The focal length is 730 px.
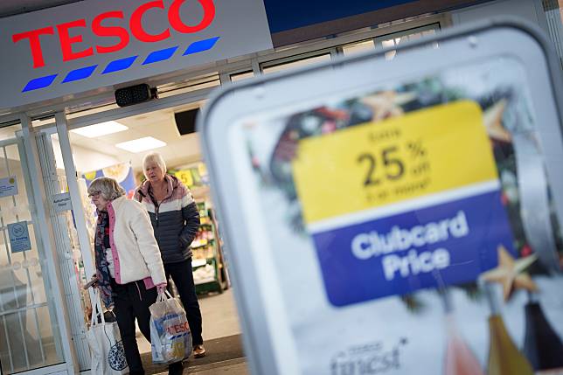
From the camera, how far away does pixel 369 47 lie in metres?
6.29

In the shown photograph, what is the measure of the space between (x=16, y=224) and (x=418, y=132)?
5.06 meters

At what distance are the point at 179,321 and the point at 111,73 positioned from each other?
2.07 meters

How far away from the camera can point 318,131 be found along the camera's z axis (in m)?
1.82

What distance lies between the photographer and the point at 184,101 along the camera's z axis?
6.20m

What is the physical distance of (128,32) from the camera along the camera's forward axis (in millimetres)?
5715

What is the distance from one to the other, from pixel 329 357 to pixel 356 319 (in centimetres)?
11

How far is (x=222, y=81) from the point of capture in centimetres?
609

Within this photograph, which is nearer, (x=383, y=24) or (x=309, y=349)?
(x=309, y=349)

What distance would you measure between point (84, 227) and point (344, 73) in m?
4.78

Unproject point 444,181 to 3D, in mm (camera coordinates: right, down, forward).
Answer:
(405, -15, 1815)

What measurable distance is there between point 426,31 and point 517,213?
181 inches

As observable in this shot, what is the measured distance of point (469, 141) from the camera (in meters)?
1.82

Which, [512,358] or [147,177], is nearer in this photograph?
[512,358]

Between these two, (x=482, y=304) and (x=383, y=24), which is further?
(x=383, y=24)

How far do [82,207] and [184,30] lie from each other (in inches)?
68.7

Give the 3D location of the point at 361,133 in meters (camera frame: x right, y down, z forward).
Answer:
(0.20, -0.13, 1.82)

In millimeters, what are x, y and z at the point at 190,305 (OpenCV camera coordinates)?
(-761, 983, 6086)

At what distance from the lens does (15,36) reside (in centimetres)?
575

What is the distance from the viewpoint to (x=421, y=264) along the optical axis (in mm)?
1802

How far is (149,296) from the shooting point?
16.9 feet
